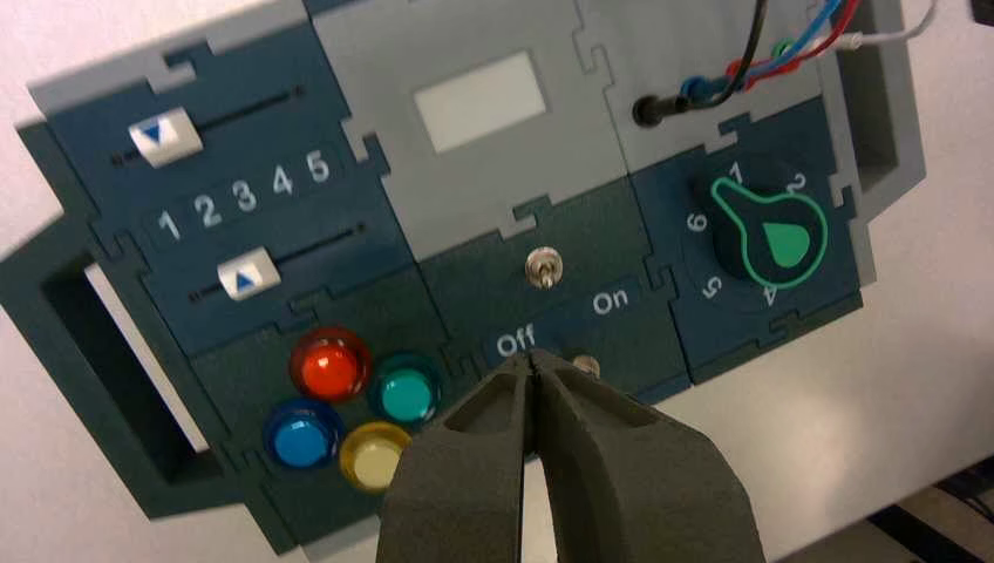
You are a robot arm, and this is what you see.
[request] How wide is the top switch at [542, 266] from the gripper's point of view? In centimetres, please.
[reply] 1.7 cm, roughly.
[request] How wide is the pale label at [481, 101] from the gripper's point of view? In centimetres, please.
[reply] 2.5 cm, roughly.
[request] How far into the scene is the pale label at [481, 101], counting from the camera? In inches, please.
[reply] Its depth is about 8.0 in.
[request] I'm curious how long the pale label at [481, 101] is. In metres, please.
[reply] 0.049 m end to end.
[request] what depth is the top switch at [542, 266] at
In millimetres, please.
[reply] I'd say 221 mm.
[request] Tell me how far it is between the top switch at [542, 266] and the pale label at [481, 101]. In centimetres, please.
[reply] Estimated: 7.3 cm.
